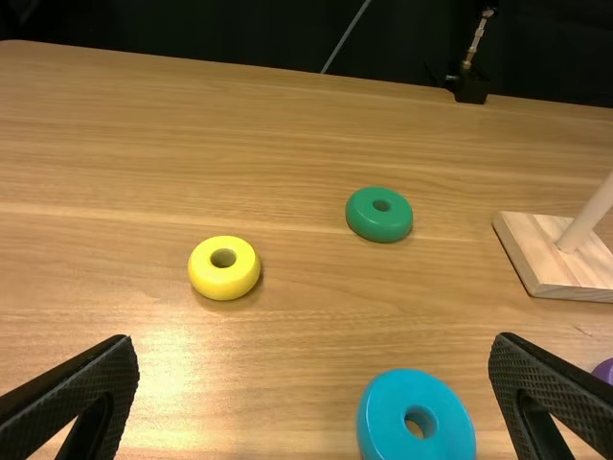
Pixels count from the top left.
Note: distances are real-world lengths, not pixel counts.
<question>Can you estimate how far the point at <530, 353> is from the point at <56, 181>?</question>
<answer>~0.366 m</answer>
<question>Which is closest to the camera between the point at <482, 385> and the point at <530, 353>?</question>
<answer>the point at <530, 353></answer>
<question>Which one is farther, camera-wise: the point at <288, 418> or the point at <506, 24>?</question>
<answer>the point at <506, 24></answer>
